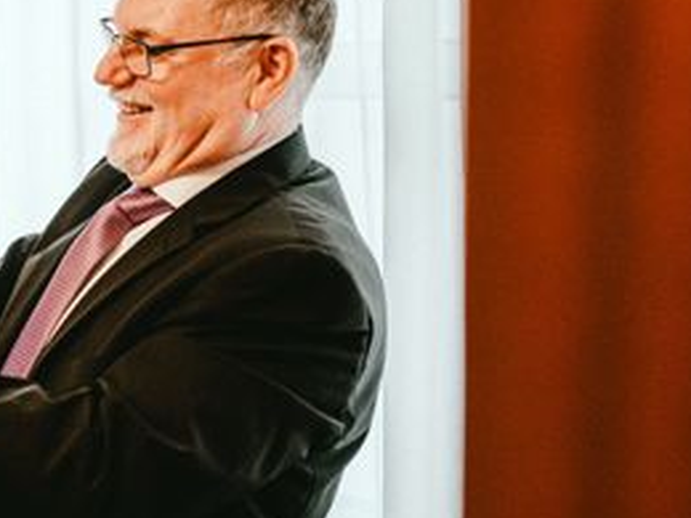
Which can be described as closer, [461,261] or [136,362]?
[136,362]

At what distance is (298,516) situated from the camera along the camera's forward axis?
1565mm

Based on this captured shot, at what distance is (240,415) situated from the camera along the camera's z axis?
141 cm

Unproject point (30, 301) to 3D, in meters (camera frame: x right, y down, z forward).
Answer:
(-0.35, 0.05, 1.68)

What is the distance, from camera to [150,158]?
1601 mm

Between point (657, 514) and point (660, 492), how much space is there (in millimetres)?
19

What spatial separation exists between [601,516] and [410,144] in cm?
50

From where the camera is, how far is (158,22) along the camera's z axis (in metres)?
1.57

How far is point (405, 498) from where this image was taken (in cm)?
172

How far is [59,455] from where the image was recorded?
1.37 m

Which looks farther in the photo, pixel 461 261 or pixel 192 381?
pixel 461 261

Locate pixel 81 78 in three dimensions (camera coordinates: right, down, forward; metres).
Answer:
(-0.36, -0.25, 2.10)

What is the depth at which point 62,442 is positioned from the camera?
1.37 meters

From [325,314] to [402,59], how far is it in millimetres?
384

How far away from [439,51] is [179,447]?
571 millimetres

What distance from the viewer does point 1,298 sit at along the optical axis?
75.8 inches

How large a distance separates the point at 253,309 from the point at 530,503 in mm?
313

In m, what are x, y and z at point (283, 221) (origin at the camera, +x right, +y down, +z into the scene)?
(-0.06, -0.04, 1.49)

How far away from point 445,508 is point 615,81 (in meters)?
0.53

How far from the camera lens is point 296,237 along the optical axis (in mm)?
1471
